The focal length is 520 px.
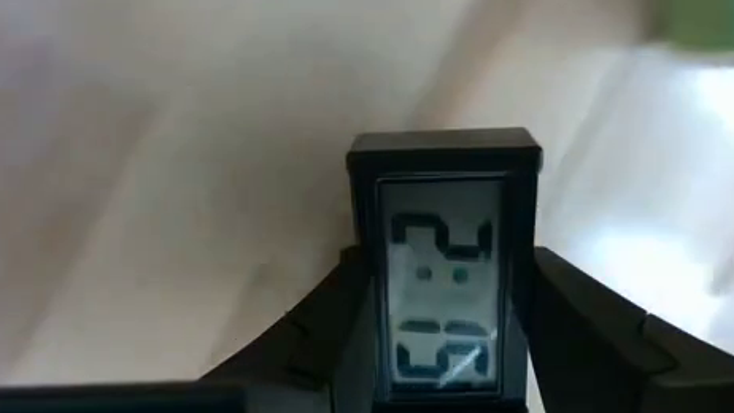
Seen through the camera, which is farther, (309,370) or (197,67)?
(197,67)

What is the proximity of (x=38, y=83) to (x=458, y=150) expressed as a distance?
0.233ft

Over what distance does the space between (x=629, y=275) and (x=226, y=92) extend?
12.1 cm

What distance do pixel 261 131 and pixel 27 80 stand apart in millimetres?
38

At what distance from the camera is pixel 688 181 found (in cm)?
14.2

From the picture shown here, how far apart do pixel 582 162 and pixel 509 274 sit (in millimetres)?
51

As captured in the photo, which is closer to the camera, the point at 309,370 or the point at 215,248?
the point at 309,370

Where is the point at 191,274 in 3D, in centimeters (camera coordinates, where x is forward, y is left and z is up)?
(10.7, 3.5, -1.3)

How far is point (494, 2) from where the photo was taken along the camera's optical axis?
109 millimetres

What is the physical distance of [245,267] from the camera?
11.0cm

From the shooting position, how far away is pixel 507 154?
0.09 metres

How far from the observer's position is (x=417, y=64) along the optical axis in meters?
0.11

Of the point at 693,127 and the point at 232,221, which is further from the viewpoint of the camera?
the point at 693,127

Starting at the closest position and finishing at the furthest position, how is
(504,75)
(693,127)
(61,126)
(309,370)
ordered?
(309,370) → (61,126) → (504,75) → (693,127)

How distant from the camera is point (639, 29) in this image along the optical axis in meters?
0.12

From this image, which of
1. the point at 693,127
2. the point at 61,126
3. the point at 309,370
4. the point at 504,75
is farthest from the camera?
the point at 693,127

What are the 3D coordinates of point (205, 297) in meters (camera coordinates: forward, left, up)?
(0.110, 0.033, -0.019)

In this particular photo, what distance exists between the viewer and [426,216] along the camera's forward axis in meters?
0.09

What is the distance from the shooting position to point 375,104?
0.354ft

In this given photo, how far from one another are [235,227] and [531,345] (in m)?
0.06

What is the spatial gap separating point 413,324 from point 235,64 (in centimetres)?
5.9

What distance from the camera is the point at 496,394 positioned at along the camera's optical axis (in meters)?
0.10

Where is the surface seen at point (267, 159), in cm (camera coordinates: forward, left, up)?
(10.5, 1.9, 0.9)
